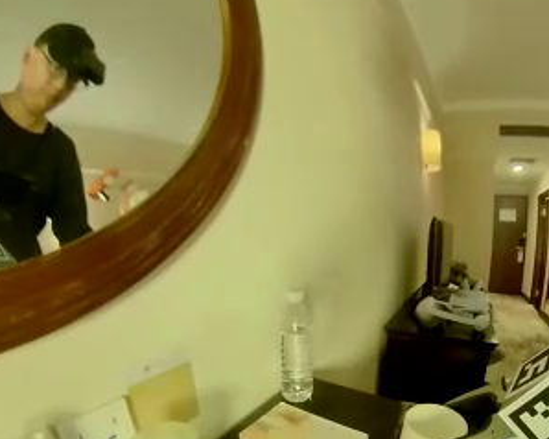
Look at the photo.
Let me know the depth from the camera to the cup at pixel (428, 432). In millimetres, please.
around 247 millimetres
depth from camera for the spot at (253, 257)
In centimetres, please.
around 49.5 centimetres
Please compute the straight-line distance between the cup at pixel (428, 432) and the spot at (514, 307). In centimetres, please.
around 499.5 centimetres
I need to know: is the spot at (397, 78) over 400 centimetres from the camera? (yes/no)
no
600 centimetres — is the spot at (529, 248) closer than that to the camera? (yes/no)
yes
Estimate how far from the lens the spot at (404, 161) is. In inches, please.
around 61.1 inches
